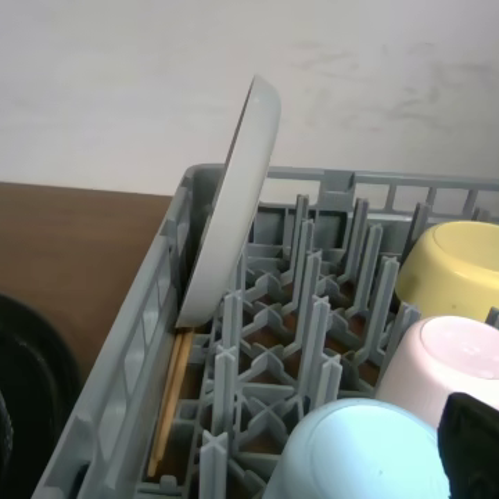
How far ahead along the tool axis is the light-blue cup from the TCP in millimetres? Digits only. -> 29
to point at the light-blue cup how must the gripper move in left right and up down
(Unit: millimetres) Digits only. Count right and up as positive. -> (+43, -44)
